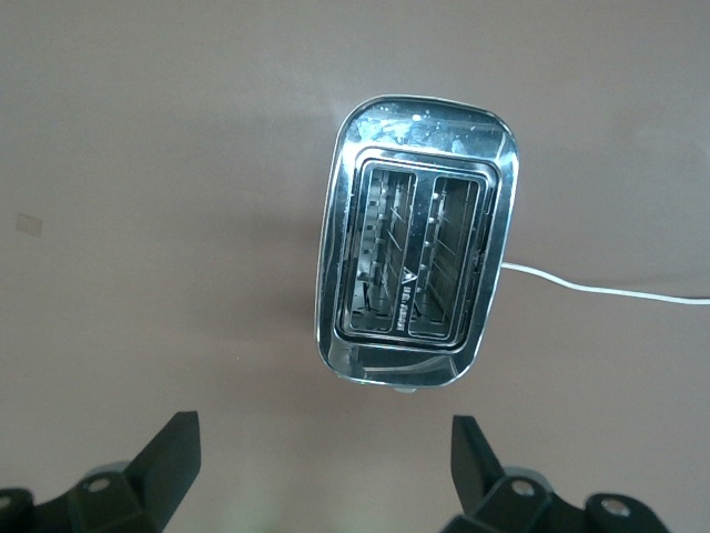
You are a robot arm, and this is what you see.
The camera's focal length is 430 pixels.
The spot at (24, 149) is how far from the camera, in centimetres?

Estimated at 50.2 centimetres.

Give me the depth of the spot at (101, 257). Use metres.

Roughly 0.537 metres from the viewpoint.

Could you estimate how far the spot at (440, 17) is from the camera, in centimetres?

48.3 centimetres.

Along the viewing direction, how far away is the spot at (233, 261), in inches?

It's 21.4 inches away.

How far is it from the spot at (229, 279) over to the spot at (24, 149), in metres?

roughly 0.280 metres

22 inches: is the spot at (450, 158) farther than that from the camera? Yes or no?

No

